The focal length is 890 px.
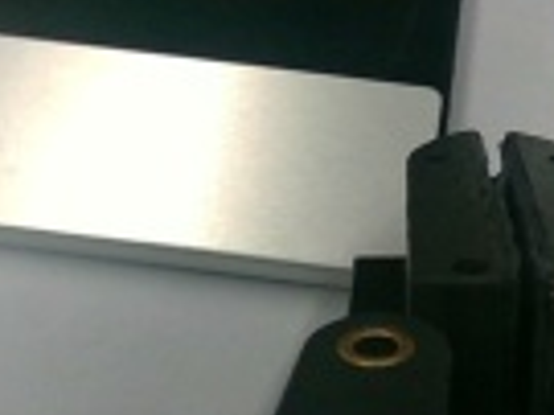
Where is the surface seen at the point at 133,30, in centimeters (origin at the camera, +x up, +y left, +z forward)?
(2.5, 2.0, 13.4)

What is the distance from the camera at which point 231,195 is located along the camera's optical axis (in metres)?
0.115

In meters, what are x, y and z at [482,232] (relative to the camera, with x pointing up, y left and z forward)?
(-0.002, -0.020, 0.087)

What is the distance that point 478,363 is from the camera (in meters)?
0.080

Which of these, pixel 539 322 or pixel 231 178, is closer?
pixel 539 322

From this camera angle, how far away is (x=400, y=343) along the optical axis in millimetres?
76

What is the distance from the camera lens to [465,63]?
12.4cm

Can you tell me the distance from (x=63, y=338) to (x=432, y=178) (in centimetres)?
4.9

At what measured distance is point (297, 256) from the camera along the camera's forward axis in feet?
0.359

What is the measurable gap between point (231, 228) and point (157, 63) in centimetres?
2.8

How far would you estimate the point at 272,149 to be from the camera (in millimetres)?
118

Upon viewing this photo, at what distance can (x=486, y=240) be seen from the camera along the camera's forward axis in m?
0.085

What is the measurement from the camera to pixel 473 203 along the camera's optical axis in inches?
3.61

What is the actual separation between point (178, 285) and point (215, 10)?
4.4 cm

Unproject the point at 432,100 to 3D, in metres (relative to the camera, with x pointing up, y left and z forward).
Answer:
(0.014, -0.021, 0.119)

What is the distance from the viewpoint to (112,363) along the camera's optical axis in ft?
0.364

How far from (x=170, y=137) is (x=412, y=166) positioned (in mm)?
35

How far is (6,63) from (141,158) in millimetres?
25

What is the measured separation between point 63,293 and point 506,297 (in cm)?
6.0
